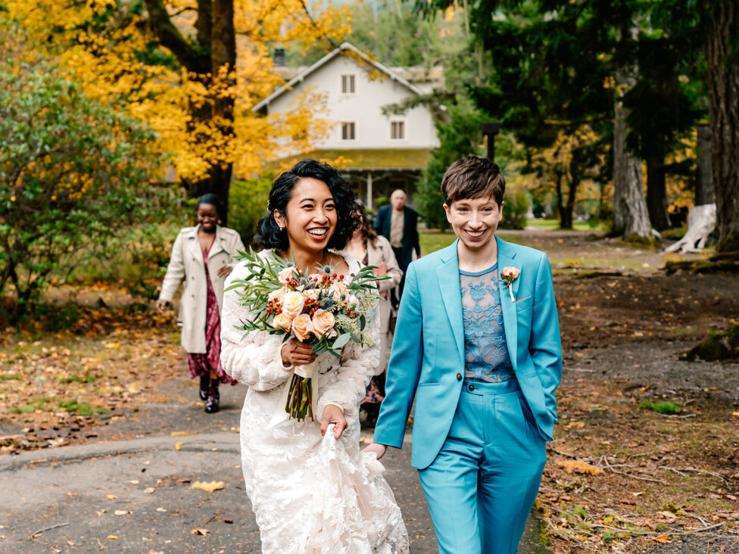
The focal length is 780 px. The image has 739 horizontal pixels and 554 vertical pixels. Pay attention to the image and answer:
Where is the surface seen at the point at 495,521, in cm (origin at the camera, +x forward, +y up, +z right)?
(306, -96, 50)

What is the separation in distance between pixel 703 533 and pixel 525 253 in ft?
8.21

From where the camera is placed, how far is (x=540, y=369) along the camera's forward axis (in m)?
3.04

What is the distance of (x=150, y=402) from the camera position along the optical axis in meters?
8.45

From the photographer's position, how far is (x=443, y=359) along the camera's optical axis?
304cm

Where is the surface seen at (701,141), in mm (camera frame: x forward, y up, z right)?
(27031, 4710, 11506)

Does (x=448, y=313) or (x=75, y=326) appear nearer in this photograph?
(x=448, y=313)

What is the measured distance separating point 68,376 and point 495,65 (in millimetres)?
10027

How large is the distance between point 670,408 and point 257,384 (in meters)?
5.28

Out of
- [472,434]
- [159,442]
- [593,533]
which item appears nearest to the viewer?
[472,434]

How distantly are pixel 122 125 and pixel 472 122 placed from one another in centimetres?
2439

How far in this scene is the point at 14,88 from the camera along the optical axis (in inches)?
451

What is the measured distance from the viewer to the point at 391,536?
3.26 metres

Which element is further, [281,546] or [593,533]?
[593,533]

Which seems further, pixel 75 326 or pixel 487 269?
pixel 75 326

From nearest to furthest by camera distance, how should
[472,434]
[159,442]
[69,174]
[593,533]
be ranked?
[472,434] < [593,533] < [159,442] < [69,174]

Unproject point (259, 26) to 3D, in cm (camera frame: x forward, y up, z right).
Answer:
(1822, 586, -257)

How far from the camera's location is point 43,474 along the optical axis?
18.9 feet

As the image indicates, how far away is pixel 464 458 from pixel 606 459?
11.1 ft

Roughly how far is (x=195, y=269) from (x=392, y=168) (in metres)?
38.3

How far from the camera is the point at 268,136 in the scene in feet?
50.7

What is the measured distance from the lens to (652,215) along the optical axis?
1267 inches

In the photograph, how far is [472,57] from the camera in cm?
3691
